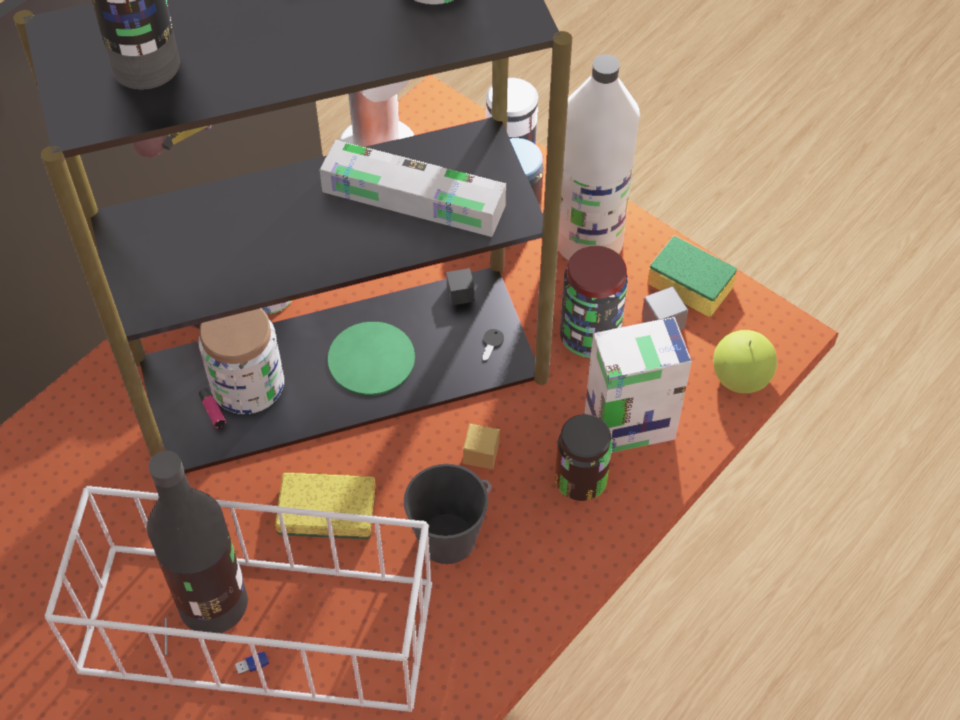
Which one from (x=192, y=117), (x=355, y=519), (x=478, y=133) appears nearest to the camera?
(x=192, y=117)

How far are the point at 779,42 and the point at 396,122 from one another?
5.326 feet

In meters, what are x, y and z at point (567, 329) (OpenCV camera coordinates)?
(0.105, -0.037, 1.776)

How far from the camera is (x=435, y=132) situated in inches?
64.26

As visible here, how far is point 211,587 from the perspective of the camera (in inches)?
59.63

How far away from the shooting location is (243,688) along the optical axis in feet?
5.120

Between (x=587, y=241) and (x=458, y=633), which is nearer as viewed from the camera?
(x=458, y=633)

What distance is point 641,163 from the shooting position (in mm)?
3079

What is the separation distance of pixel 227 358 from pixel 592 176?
474 millimetres

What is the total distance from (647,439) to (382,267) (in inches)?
15.80

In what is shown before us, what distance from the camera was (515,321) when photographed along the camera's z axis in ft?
5.986

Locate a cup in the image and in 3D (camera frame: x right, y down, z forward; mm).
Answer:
(447, 509), at (-37, 169, 1674)

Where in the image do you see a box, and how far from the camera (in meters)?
[413,188], 1.539 meters

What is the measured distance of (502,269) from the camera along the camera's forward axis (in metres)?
1.870

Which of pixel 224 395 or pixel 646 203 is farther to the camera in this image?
pixel 646 203

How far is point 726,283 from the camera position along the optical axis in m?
1.821

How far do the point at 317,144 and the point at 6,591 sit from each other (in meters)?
1.052

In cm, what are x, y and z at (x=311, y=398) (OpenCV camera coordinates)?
(-20.0, 4.6, 176.2)

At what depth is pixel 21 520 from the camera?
66.15 inches
